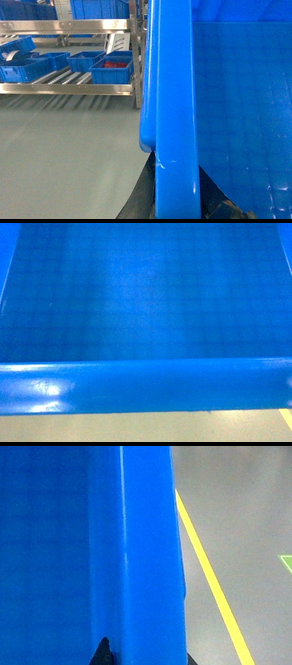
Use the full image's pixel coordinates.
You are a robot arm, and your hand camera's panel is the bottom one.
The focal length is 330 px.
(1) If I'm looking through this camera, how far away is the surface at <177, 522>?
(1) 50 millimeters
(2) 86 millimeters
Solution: 2
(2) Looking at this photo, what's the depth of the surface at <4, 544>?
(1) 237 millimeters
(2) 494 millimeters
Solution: 1
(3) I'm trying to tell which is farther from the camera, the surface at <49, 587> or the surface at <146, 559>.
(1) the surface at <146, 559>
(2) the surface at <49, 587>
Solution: 2
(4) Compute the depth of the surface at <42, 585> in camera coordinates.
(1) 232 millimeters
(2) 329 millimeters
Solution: 1
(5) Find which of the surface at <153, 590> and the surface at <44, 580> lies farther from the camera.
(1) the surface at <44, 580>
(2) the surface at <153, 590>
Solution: 1
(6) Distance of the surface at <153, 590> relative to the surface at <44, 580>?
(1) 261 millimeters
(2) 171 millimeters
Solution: 2
